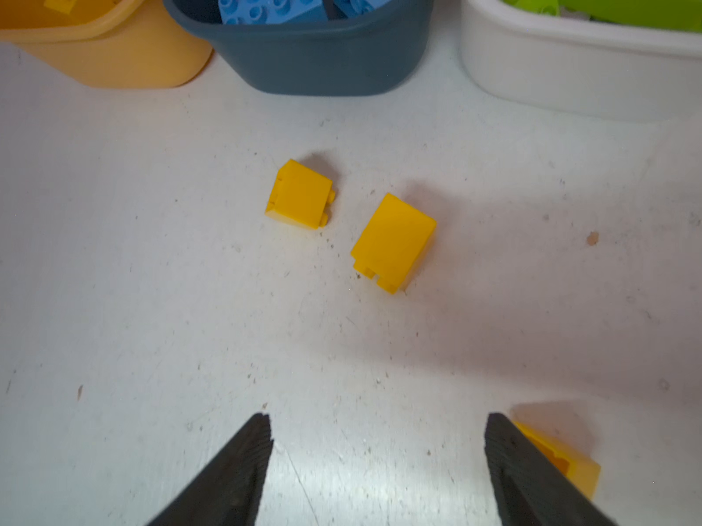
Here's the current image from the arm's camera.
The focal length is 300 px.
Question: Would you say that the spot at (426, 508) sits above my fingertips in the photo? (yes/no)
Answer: No.

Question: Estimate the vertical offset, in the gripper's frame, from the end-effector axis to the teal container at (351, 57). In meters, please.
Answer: Up: 0.109 m.

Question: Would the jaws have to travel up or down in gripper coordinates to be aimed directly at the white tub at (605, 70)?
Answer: Up.

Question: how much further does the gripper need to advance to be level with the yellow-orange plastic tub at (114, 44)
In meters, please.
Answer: Roughly 0.168 m.

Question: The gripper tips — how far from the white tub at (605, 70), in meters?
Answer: Roughly 0.175 m.

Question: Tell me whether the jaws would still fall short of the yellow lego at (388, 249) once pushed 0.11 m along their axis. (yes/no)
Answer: No.

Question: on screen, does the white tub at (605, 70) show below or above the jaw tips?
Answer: Above.

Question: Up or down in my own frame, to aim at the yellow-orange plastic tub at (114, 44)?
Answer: Up.

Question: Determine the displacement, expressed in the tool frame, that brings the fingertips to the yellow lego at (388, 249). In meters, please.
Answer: Right: 0.010 m, up: 0.023 m, forward: 0.080 m.

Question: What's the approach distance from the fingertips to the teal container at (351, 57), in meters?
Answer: Roughly 0.131 m.

